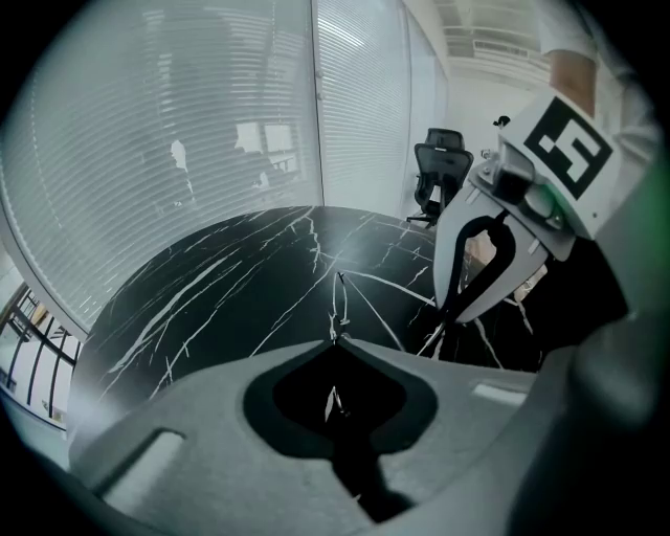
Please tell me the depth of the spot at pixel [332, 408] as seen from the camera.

11.8 cm

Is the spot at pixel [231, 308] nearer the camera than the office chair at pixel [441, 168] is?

yep

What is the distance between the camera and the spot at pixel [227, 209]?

44.0 cm

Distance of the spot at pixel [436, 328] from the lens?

15.4 cm

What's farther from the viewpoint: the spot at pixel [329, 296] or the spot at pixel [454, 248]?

the spot at pixel [329, 296]

